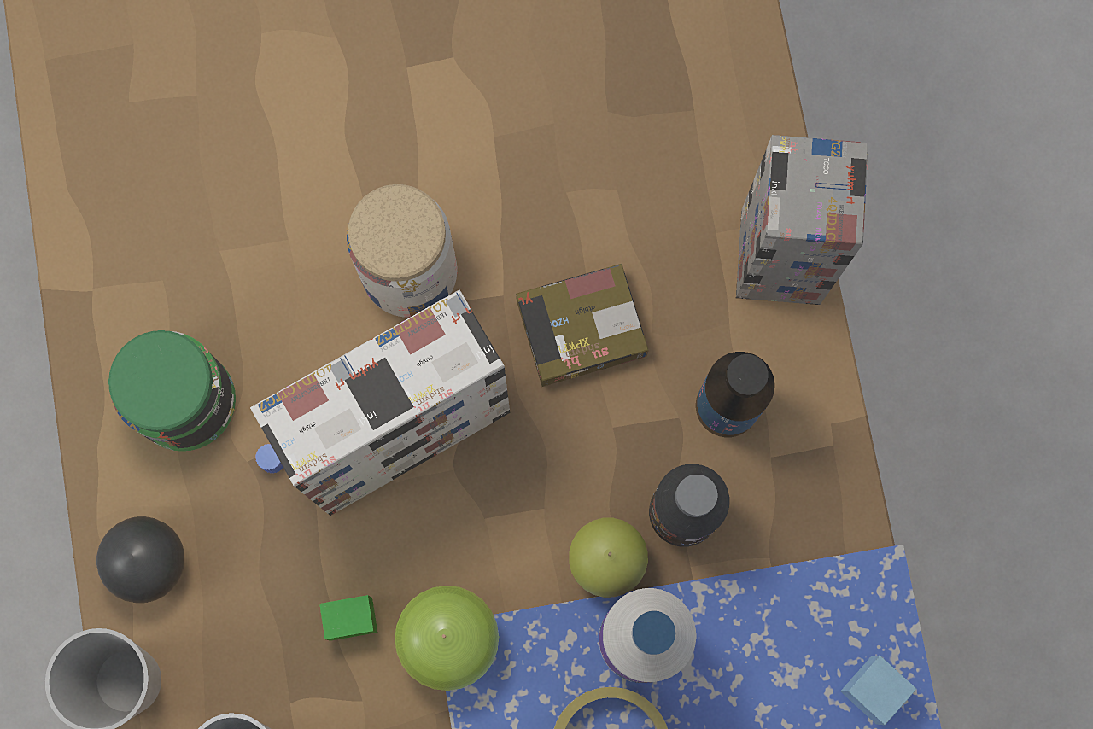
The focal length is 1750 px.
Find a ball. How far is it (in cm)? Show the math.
Position in the image: (140, 559)
Edges: (96, 559), (184, 559)
Span in pixels = 184 - 96 = 88 px
Physical span ~ 6.5 cm
Depth = focal length * physical span / span in pixels = 1750 * 6.5 / 88 = 129.3 cm
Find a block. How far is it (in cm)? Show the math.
Position in the image: (348, 618)
Edges: (322, 622), (374, 613)
Span in pixels = sqrt((374 - 322)**2 + (622 - 613)**2) = 53 px
Physical span ~ 4.0 cm
Depth = focal length * physical span / span in pixels = 1750 * 4.0 / 53 = 132.1 cm
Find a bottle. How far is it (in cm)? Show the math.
Position in the image: (688, 504)
Edges: (662, 479), (714, 531)
Span in pixels = sqrt((714 - 662)**2 + (531 - 479)**2) = 74 px
Physical span ~ 5.4 cm
Depth = focal length * physical span / span in pixels = 1750 * 5.4 / 74 = 127.7 cm
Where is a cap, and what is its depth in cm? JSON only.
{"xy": [268, 459], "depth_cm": 137.8}
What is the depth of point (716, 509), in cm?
129.1
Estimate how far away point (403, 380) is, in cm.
120.1
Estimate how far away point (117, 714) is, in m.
1.339
